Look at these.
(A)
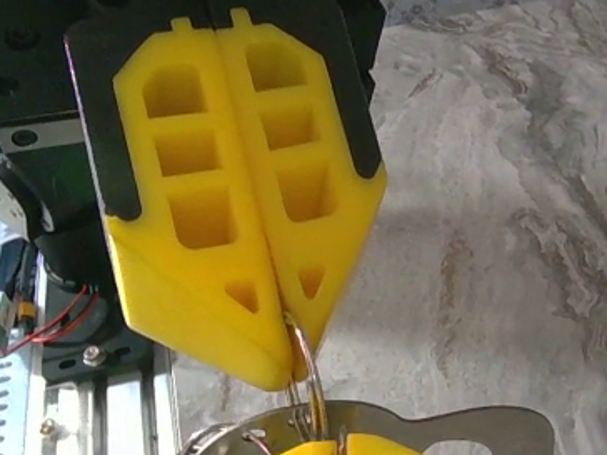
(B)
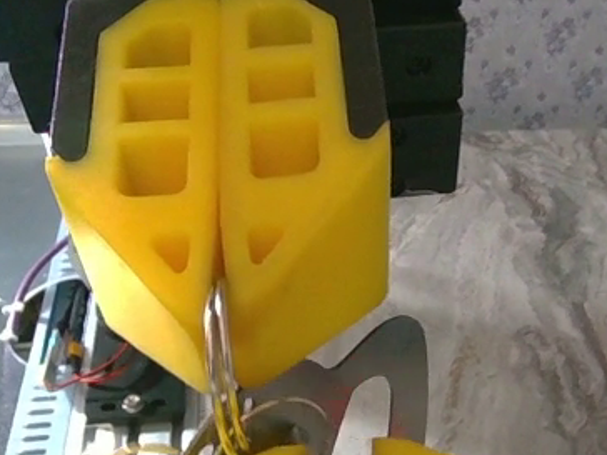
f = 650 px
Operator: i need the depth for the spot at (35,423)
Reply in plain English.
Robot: About 469 mm.
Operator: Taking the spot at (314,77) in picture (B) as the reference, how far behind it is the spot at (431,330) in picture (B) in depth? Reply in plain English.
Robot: 439 mm, approximately.
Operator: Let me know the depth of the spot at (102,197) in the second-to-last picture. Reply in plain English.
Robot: Around 106 mm.
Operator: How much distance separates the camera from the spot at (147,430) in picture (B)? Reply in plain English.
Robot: I'd estimate 467 mm.
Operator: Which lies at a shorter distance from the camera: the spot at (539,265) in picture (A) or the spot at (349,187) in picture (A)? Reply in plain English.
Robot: That would be the spot at (349,187) in picture (A).
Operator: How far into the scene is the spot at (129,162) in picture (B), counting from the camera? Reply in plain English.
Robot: Approximately 98 mm.
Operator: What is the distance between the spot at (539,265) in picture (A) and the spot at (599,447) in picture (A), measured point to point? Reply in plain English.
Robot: Just about 136 mm.
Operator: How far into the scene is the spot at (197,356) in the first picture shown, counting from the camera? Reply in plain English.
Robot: That's 119 mm.
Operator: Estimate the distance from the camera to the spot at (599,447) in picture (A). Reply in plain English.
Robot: 361 mm from the camera.
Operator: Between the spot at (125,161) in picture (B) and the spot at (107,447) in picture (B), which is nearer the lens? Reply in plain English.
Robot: The spot at (125,161) in picture (B) is closer to the camera.
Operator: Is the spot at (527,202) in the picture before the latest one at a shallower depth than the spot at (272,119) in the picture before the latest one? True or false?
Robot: False
